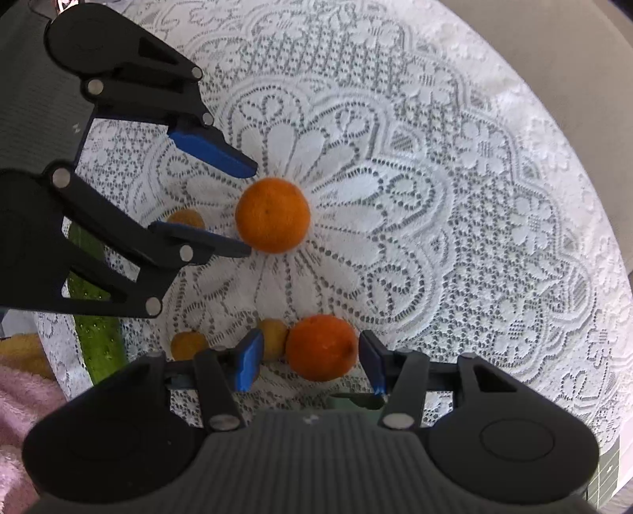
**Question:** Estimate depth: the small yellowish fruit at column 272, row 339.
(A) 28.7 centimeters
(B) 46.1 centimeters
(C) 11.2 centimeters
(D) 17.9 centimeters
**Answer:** D

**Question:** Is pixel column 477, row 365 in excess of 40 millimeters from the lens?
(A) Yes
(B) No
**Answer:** A

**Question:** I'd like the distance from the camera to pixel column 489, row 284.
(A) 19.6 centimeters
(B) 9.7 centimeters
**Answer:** A

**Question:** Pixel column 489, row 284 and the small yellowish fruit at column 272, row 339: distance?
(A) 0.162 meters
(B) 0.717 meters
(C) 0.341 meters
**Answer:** A

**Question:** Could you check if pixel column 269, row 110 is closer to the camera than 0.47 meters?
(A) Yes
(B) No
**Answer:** A

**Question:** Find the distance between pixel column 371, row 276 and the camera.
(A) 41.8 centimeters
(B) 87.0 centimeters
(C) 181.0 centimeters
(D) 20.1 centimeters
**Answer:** D

